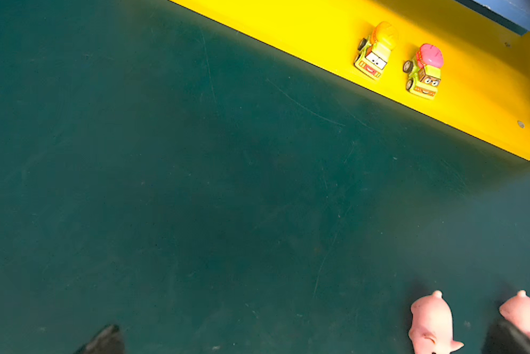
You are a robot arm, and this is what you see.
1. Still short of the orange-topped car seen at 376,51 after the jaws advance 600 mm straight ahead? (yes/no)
no
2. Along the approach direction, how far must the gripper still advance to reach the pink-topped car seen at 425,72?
About 283 mm, forward only.
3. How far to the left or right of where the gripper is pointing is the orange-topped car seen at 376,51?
Maybe 70 mm right.
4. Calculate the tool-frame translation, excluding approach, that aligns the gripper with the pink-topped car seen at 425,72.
It's 122 mm right and 32 mm down.
